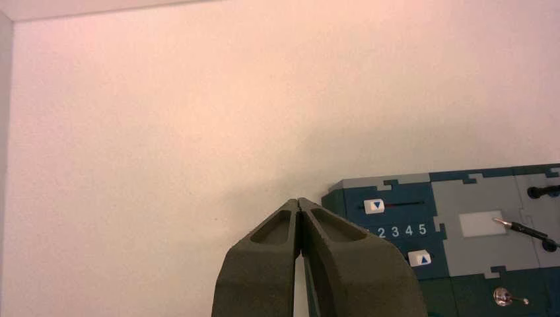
Question: Locate the top slider and estimate the distance from the camera (cm).
Answer: (375, 206), 29.6 cm

Question: Estimate the camera's range to the point at (342, 118). Tell me briefly.
Answer: Approximately 42.2 cm.

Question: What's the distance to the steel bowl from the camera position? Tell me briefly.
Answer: The camera can't see the steel bowl from here.

